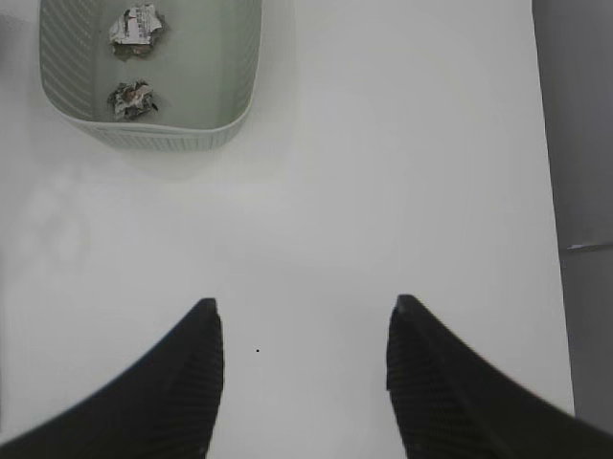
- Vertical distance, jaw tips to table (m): 0.304
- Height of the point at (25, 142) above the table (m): 0.000
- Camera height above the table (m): 0.426
